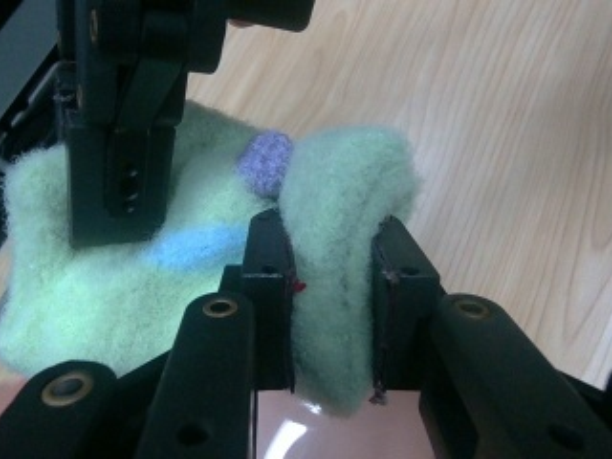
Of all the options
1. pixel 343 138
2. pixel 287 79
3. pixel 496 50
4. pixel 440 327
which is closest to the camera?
pixel 440 327

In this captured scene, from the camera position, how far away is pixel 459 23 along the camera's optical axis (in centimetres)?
30.6

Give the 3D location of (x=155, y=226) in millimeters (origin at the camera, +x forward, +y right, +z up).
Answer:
(108, -40, 1)

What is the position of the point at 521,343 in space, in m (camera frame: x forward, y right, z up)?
(0.064, 0.032, -0.017)

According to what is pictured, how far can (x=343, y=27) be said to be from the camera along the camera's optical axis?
352 mm

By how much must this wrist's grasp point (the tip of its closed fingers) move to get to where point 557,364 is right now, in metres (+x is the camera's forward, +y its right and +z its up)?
(0.085, 0.114, -0.055)

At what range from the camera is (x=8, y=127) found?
1.731 m

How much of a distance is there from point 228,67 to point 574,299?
332 millimetres

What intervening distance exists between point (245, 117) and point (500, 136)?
0.648 feet

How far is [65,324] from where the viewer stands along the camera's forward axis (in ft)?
0.339

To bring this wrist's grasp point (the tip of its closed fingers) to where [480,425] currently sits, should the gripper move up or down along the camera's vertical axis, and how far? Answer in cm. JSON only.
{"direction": "down", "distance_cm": 1.8}

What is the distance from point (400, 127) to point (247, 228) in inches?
8.61

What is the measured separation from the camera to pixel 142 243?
107mm

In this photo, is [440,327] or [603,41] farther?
[603,41]

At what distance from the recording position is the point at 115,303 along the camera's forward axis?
102 millimetres

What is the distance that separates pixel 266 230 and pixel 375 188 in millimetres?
25

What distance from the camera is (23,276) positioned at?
0.347 ft

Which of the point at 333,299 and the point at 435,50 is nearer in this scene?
the point at 333,299

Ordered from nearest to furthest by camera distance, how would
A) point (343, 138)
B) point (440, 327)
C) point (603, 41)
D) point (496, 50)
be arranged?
point (440, 327), point (343, 138), point (603, 41), point (496, 50)

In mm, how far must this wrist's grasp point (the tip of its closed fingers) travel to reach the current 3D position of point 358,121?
212

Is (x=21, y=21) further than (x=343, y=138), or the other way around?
(x=21, y=21)

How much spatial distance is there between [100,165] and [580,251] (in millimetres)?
224

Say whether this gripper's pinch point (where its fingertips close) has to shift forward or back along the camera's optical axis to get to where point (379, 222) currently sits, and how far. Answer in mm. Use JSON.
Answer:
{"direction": "back", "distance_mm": 21}

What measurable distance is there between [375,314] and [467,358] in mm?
24

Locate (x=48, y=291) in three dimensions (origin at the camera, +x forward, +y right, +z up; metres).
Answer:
(0.107, -0.069, -0.017)

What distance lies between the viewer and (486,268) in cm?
22.9

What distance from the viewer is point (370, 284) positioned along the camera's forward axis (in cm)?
8.6
